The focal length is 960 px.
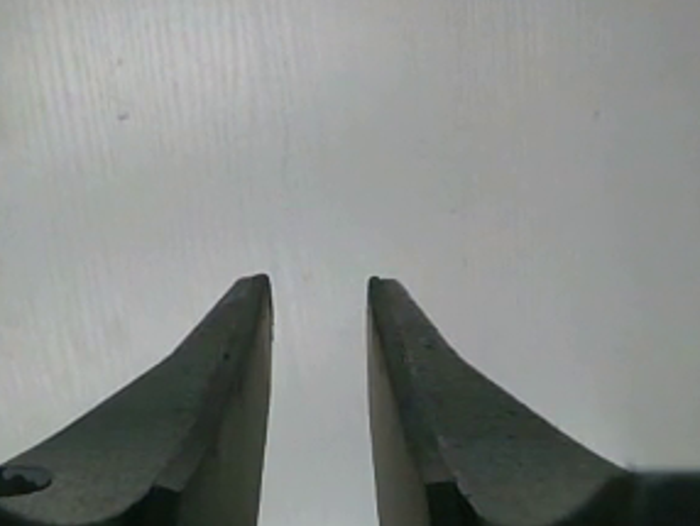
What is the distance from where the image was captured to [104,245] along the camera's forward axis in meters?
0.42

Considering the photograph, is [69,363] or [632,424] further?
[632,424]

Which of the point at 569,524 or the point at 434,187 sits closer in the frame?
the point at 569,524

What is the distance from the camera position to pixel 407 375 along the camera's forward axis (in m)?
0.10

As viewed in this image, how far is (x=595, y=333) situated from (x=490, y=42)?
186 millimetres

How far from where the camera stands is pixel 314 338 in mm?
480

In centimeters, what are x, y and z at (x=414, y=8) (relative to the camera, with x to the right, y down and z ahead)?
(3.1, -12.3, 45.5)

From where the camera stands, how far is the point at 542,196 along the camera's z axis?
51.8cm

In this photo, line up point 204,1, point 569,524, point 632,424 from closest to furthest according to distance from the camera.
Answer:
point 569,524
point 204,1
point 632,424

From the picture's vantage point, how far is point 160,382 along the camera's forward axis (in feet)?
0.33

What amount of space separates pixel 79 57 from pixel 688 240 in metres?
0.37

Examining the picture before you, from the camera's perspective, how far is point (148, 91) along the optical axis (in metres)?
0.41

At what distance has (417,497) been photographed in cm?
6.8

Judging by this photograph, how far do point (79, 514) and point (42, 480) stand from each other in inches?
1.47

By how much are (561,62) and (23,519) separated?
492mm

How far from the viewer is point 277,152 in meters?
0.45

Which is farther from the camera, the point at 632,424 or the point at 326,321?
the point at 632,424

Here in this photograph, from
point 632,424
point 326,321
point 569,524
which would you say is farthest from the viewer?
point 632,424

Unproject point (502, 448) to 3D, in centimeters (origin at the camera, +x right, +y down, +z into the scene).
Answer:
(1.3, 1.6, 8.4)

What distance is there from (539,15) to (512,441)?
43.3 centimetres

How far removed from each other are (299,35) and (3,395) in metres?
0.21

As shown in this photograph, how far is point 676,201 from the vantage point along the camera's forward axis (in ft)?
1.84

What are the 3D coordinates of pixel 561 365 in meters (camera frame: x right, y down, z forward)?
(0.120, 0.057, 0.556)
